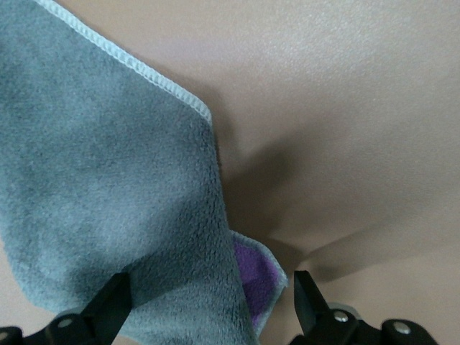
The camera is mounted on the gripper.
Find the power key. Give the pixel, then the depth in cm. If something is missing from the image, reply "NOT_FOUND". NOT_FOUND
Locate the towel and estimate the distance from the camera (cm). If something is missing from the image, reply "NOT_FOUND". (x=108, y=187), 14.6 cm
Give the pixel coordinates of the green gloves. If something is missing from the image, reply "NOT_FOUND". NOT_FOUND
